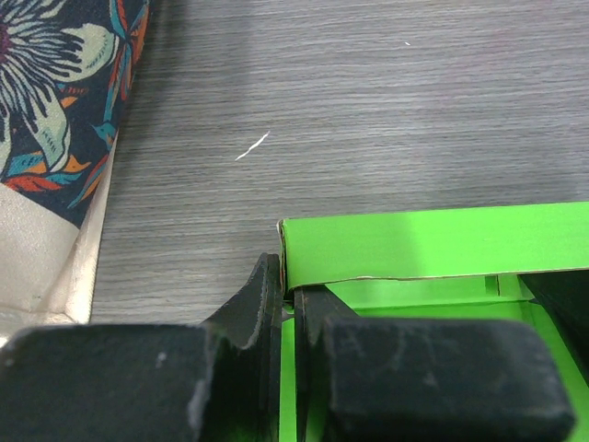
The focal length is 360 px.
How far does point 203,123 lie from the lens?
8.48 inches

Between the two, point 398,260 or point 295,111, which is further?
point 295,111

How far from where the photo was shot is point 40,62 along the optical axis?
0.397 ft

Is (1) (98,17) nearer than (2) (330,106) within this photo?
Yes

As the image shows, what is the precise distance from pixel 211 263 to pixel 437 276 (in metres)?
0.13

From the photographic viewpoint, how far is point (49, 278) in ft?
0.55

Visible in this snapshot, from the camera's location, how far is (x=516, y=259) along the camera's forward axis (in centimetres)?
10.4

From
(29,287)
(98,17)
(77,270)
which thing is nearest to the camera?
(98,17)

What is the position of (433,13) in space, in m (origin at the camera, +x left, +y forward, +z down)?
(-0.085, 0.221, -0.129)

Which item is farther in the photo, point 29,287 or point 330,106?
point 330,106

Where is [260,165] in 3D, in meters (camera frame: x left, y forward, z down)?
(0.020, 0.207, -0.033)

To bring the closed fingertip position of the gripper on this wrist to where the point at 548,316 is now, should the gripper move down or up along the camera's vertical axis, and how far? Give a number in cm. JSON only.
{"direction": "down", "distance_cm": 2.4}

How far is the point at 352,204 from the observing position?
0.653ft

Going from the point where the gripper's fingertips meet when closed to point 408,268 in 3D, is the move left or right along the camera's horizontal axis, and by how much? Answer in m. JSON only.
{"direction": "right", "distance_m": 0.036}

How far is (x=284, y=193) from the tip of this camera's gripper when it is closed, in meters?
0.06

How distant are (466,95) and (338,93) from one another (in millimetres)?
74

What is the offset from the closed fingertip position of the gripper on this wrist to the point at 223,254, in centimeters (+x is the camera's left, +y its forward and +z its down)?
(3.6, 4.9, -0.1)

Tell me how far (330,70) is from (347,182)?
0.235 feet

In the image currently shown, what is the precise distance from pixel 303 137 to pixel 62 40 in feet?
0.40

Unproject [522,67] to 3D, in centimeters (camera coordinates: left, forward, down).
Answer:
(-13.3, 21.0, -9.1)

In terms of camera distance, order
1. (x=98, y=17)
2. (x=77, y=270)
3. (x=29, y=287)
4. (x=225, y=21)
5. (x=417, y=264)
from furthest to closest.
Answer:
(x=225, y=21) → (x=77, y=270) → (x=29, y=287) → (x=98, y=17) → (x=417, y=264)

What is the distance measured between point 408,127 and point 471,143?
36 mm

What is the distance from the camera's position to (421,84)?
211mm

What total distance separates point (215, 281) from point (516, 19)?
23.6 centimetres

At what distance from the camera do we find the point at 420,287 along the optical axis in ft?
0.56

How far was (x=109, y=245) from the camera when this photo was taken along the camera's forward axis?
0.667ft

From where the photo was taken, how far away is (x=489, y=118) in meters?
0.20
